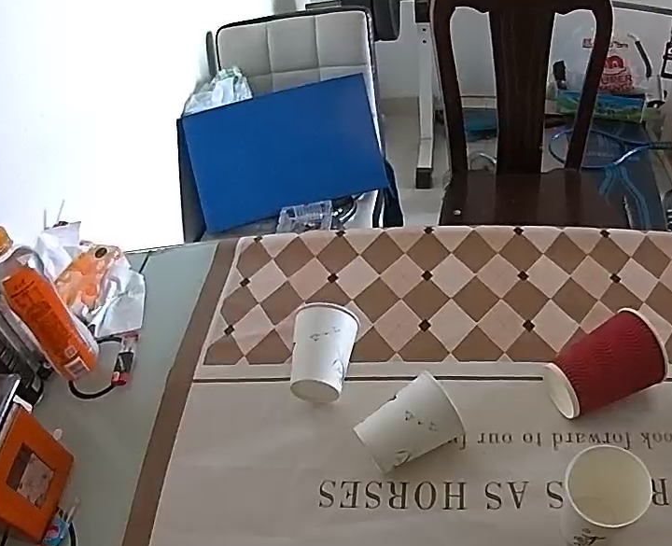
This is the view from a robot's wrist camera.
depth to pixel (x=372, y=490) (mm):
523
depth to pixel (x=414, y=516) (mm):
495
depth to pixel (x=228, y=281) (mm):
786
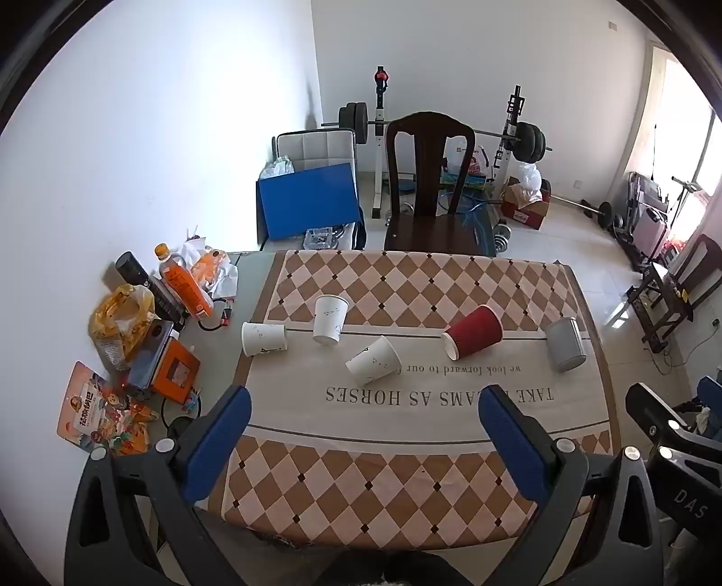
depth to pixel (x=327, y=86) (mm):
1705
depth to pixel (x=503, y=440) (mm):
84
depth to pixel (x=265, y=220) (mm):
1236
